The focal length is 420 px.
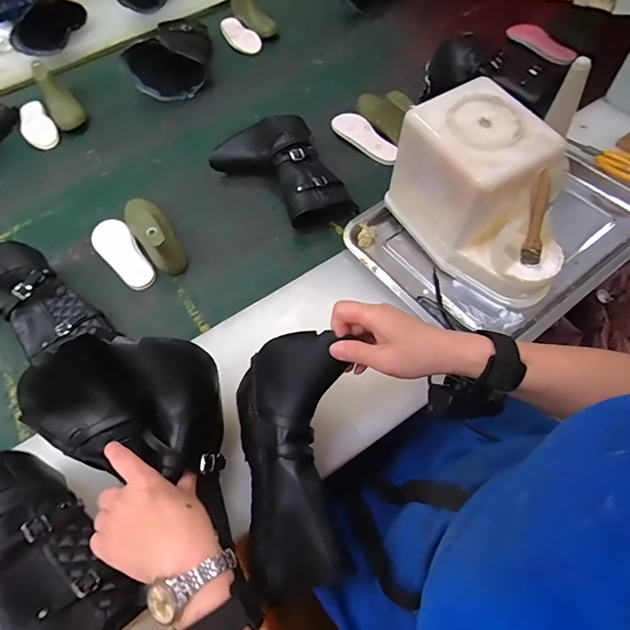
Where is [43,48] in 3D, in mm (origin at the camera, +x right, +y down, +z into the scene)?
(-617, -607, 957)

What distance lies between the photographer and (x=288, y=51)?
3.420ft

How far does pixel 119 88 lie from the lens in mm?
898

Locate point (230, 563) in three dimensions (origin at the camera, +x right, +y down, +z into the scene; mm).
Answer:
(-65, 193, 326)

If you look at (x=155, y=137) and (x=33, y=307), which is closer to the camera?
(x=33, y=307)

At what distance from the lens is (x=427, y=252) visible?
0.602 m

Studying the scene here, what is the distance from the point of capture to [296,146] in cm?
70.7

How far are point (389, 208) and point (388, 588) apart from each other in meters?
0.484

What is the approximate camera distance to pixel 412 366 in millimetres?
357

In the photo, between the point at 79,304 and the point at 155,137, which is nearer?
the point at 79,304

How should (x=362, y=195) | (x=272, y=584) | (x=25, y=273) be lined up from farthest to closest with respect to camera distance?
(x=362, y=195) → (x=25, y=273) → (x=272, y=584)

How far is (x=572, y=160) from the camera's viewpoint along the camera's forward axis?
0.672 meters

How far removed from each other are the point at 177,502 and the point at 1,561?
0.180 meters

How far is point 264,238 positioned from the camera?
28.17 inches

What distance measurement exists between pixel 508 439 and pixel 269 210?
0.522 metres

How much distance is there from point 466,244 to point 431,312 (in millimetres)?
97

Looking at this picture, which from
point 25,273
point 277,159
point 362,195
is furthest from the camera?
point 362,195

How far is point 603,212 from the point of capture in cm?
64.9

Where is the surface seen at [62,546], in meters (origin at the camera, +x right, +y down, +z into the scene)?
(-0.245, 0.225, 0.409)

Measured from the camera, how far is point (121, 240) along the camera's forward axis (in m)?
0.713

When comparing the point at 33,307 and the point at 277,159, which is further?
the point at 277,159

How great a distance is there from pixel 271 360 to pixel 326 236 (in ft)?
1.092

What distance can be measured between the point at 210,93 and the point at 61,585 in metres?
0.917
